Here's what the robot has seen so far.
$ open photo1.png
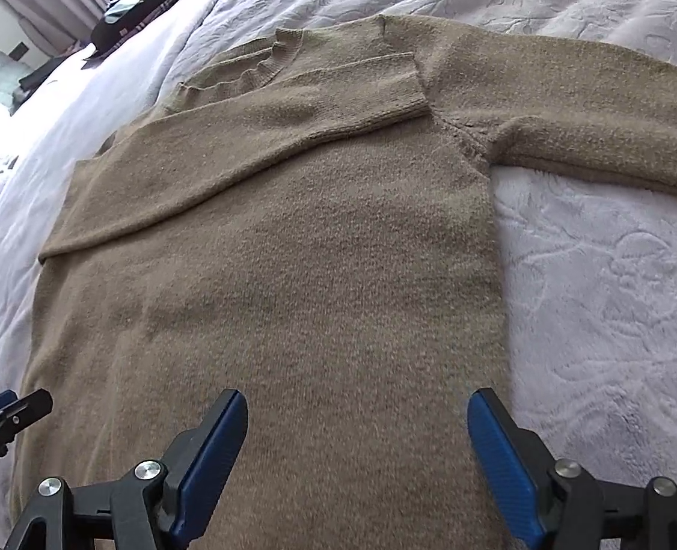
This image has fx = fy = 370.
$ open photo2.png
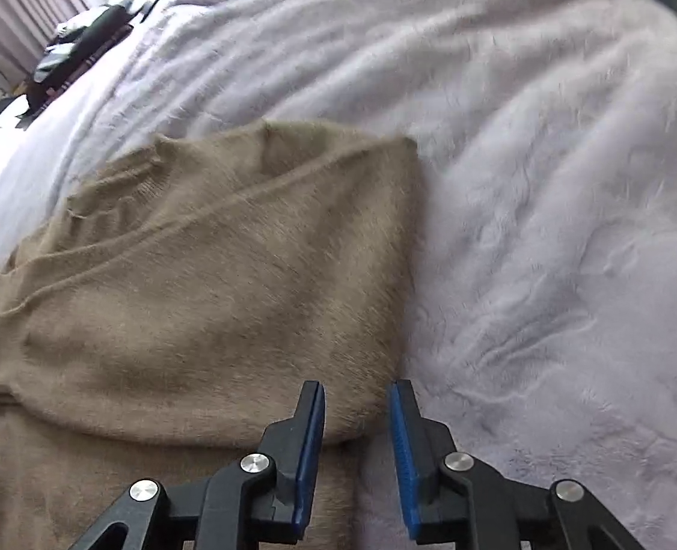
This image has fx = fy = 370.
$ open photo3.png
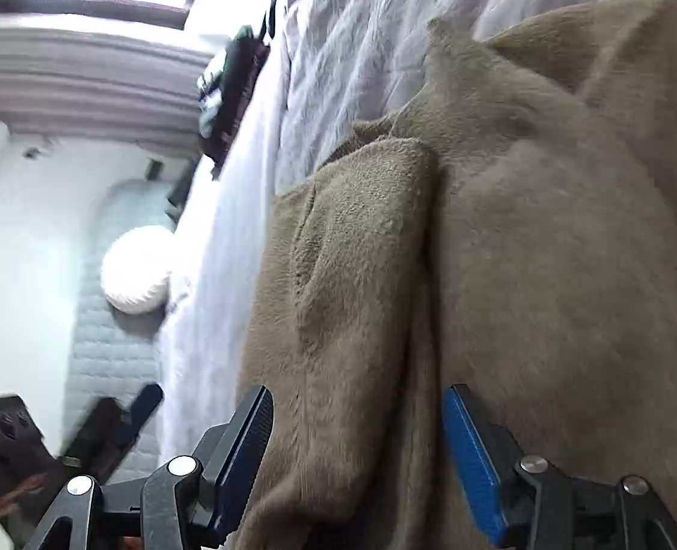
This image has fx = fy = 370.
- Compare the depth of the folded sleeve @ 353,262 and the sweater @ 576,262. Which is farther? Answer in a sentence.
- The folded sleeve is deeper.
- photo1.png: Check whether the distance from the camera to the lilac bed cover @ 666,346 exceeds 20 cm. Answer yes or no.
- no
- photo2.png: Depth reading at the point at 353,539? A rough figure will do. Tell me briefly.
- 12 cm or so.
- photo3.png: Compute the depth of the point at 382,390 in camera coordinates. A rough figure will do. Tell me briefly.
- 13 cm.
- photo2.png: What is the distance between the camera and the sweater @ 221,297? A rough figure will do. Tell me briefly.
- Maybe 18 cm.
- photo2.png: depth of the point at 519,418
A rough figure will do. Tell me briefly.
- Looks like 12 cm.
